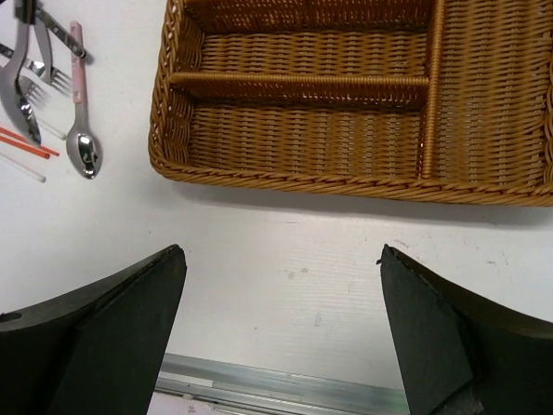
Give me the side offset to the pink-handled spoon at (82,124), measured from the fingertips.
Left by 269 mm.
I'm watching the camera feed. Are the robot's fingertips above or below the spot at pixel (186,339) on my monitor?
Above.
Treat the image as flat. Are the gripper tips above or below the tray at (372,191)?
Below.
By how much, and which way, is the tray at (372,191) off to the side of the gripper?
Right by 68 mm.
